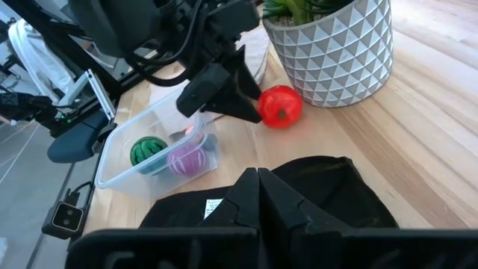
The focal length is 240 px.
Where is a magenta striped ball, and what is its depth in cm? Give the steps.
Pixel: (187, 158)
Endpoints: (167, 160), (206, 160)
Size in pixels = 206 - 167 = 39 px
True size ≈ 5.1 cm
Distance from the camera = focal length * true size / size in pixels = 240 * 5.1 / 39 = 31.4 cm
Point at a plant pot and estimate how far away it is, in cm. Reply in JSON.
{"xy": [334, 49], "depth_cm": 24.9}
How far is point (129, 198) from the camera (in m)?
0.406
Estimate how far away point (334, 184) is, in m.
0.244
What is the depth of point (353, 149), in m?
0.268
